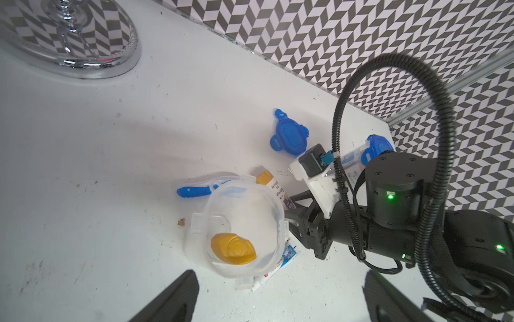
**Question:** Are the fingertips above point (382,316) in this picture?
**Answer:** yes

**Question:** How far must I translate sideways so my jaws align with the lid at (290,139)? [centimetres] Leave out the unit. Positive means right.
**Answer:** 4.2

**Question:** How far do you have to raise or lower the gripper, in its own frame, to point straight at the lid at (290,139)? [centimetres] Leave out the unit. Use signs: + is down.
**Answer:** 3.5

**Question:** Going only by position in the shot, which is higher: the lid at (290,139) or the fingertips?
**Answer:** the lid at (290,139)

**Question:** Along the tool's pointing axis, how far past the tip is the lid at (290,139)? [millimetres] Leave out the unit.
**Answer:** 341

